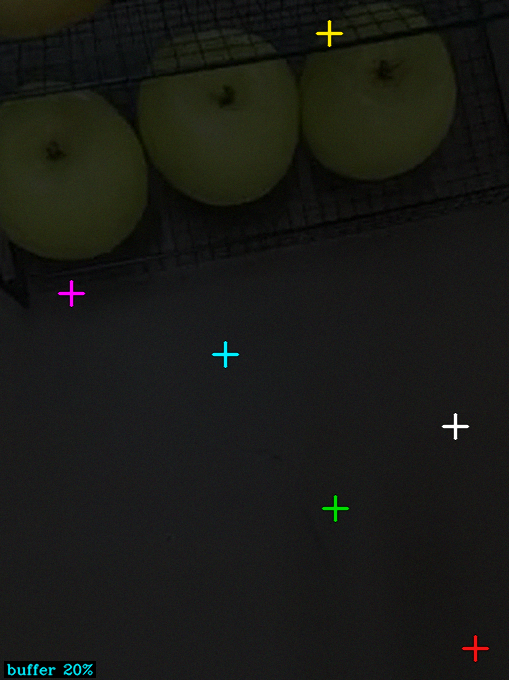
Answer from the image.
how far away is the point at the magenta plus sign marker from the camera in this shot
Roughly 59.7 cm.
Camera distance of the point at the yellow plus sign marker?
It's 53.9 cm away.
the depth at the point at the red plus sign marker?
About 56.7 cm from the camera.
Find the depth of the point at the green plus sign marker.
The camera is 58.0 cm from the point at the green plus sign marker.
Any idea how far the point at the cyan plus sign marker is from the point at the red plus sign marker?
That's roughly 29.7 cm.
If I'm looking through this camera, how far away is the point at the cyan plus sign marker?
Roughly 59.4 cm from the viewpoint.
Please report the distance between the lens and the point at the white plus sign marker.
Estimated at 59.2 cm.
